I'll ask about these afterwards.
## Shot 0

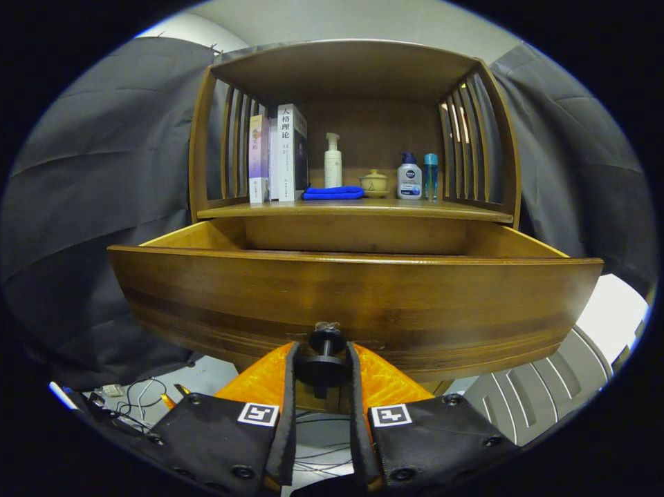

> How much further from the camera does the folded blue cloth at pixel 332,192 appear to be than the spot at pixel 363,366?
38.2 centimetres
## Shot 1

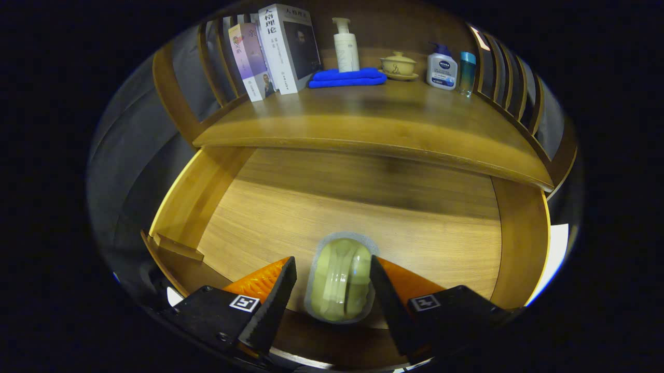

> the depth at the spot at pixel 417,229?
18.5 centimetres
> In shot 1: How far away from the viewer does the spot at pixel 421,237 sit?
17.9 centimetres
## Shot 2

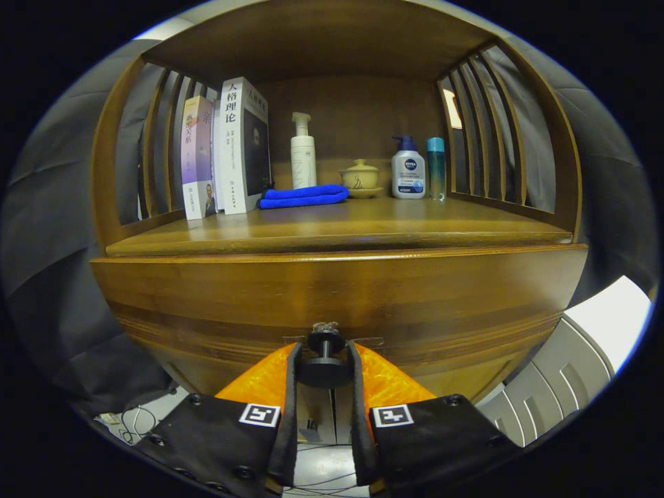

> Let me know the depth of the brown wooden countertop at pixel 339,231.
16.2 centimetres
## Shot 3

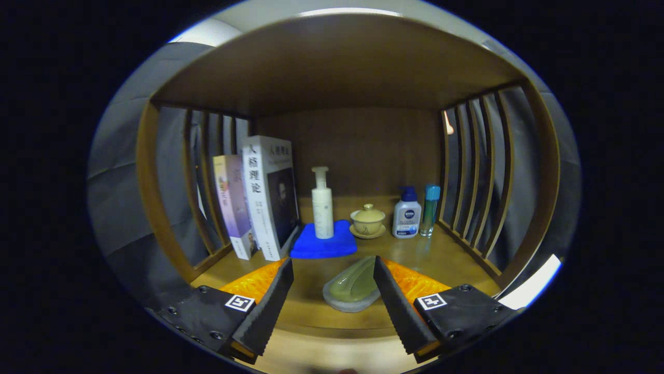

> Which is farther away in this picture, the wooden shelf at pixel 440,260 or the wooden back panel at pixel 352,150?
The wooden back panel
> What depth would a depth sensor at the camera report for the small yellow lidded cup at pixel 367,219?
35.5 centimetres
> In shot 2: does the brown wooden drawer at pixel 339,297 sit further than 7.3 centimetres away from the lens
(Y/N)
Y
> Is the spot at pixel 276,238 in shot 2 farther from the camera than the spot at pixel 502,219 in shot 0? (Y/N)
N
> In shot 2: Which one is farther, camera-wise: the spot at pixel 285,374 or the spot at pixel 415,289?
The spot at pixel 415,289
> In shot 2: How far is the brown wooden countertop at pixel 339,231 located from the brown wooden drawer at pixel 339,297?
5.3 centimetres
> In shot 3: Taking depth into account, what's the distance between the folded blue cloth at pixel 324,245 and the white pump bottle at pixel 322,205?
9.3 centimetres
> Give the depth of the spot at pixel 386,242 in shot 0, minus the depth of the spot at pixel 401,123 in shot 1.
29.0 centimetres
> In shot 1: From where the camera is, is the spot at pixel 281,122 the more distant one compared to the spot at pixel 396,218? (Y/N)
N
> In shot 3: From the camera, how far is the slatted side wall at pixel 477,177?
24.2 centimetres
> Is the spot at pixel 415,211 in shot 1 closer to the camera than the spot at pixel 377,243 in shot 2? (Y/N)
N
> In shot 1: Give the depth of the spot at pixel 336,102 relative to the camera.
18.9 centimetres
